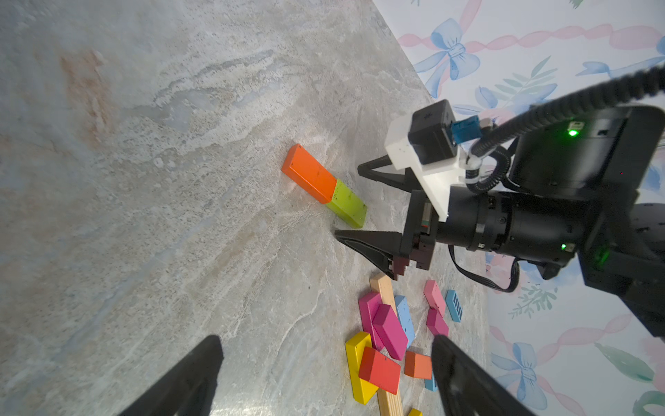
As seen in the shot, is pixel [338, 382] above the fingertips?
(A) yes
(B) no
B
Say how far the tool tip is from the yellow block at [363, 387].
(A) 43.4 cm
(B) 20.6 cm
B
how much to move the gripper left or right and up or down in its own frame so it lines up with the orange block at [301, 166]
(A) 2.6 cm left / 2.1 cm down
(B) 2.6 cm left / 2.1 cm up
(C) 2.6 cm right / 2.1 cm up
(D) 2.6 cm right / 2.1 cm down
B
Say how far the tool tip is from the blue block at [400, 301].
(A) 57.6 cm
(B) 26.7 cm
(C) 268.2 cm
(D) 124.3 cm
B
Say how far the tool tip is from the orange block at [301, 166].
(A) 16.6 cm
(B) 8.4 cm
A
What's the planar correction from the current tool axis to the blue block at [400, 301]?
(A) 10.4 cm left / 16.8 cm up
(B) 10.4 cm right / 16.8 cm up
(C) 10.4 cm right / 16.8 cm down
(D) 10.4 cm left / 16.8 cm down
C
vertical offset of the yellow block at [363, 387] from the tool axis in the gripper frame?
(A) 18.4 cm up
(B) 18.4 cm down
B
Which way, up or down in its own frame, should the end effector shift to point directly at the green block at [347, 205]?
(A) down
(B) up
A
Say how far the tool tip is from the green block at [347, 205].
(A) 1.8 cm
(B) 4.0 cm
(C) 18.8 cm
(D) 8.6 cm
C
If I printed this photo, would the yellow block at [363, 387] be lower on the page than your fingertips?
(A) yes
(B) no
A
